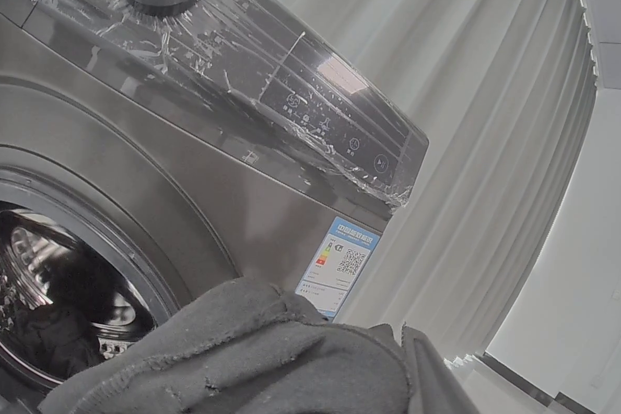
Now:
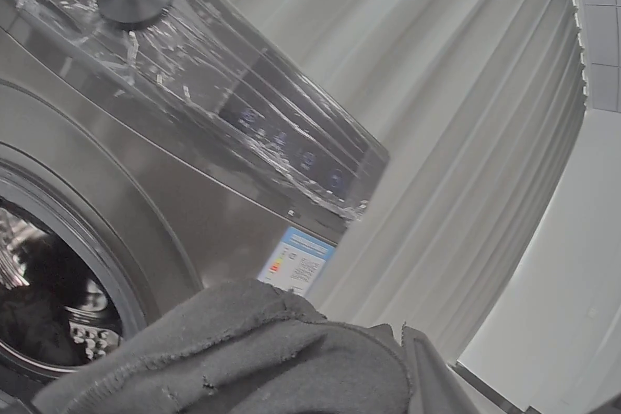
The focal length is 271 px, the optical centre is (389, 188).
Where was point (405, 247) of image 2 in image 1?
[430, 239]
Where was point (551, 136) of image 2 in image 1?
[565, 118]
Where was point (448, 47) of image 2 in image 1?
[460, 34]
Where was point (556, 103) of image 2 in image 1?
[568, 84]
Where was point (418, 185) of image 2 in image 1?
[439, 175]
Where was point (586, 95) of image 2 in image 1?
[596, 75]
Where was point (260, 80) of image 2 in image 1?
[301, 65]
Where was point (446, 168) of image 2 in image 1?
[466, 156]
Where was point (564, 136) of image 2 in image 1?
[578, 117]
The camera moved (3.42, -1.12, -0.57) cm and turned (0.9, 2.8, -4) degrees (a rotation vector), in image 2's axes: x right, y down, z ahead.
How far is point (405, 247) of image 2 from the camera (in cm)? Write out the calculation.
Match in image 1: (430, 239)
Lens distortion: small
Corrected for the turn = (430, 239) rotated by (-0.9, -2.8, 4) degrees = (413, 245)
Parallax in x = 413 - 405 = 8 px, too small to triangulate
Depth ≈ 107.9 cm
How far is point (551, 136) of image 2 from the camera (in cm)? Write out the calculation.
Match in image 1: (565, 118)
Lens distortion: too large to triangulate
Depth ≈ 181.3 cm
